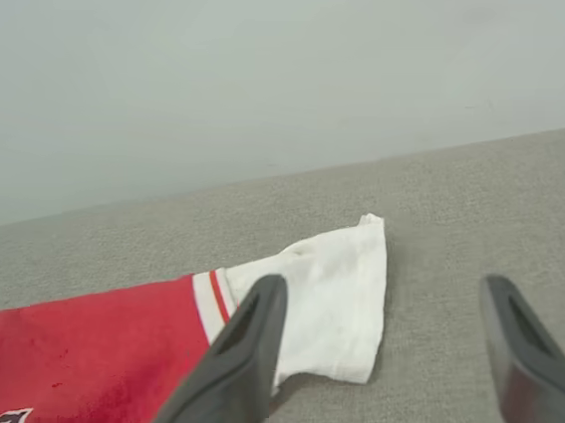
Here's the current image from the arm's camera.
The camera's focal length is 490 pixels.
Query: Say the depth of point x=380, y=53. Give it in cm. Roughly is fine. Return JSON.
Result: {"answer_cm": 54}
Query: Let me know the depth of point x=418, y=242. Give it in cm. Roughly is fine. Return JSON.
Result: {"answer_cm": 30}
Query: the depth at point x=141, y=170, in cm? Roughly is fine. Return JSON.
Result: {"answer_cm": 66}
Query: How far apart are point x=270, y=85 and point x=380, y=53 in real space, point to point, in cm? Roughly is fine. Return JSON.
Result: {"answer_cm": 13}
Query: what depth is point x=179, y=290 at
Give it in cm. Roughly is fine. Return JSON.
Result: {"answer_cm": 28}
Query: What's the camera depth reading for point x=68, y=272, in cm? Roughly is fine. Return JSON.
Result: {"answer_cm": 39}
